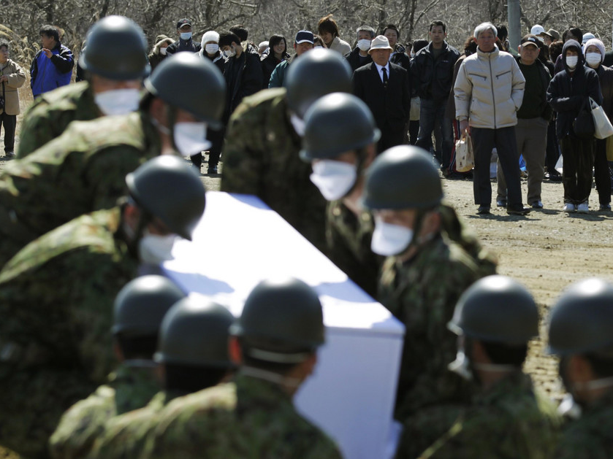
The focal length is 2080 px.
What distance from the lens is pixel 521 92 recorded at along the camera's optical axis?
2271cm

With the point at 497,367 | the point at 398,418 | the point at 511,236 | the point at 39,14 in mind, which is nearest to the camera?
the point at 497,367

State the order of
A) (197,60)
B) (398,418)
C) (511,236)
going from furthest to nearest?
(511,236) > (197,60) > (398,418)

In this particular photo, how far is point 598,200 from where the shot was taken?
25.9 metres

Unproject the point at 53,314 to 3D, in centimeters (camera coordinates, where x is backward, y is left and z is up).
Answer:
(-785, 95, -32)

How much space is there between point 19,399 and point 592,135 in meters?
15.9

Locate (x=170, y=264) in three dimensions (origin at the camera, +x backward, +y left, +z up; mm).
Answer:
(-8952, 585, -151)

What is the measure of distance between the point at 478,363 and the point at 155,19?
54483 millimetres

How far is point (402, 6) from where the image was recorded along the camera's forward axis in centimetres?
6332

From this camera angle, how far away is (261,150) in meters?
11.3

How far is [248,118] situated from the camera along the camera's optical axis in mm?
11273

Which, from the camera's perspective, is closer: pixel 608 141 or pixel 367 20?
pixel 608 141

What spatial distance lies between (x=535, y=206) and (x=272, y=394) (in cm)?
1914

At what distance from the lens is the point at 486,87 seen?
73.9ft

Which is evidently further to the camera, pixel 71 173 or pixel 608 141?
pixel 608 141

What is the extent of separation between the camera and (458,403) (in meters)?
7.96

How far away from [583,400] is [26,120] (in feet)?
18.6

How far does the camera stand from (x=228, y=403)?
5.90 meters

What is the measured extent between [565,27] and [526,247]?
41702 millimetres

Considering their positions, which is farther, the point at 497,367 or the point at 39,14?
the point at 39,14

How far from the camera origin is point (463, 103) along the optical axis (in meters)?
22.9

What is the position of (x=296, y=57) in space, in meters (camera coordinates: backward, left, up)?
(-26.92, 0.13, 2.23)

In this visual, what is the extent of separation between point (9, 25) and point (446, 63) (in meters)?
32.2
